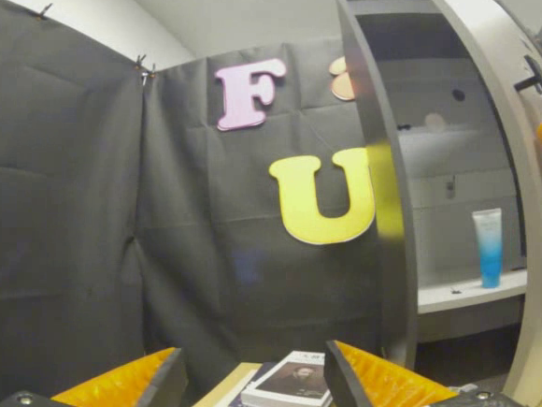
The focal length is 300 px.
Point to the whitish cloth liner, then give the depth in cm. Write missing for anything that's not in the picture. missing
